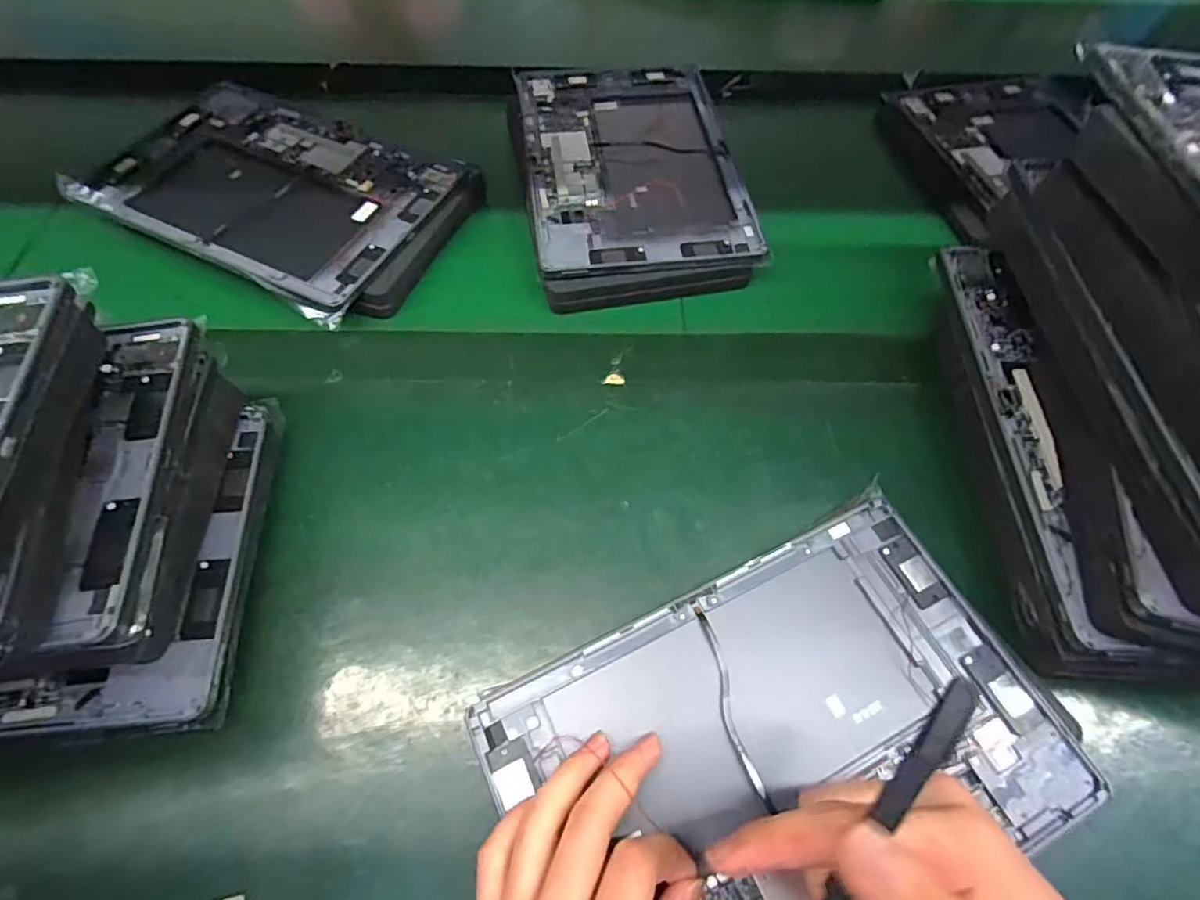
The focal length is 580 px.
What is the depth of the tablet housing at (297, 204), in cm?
46.7
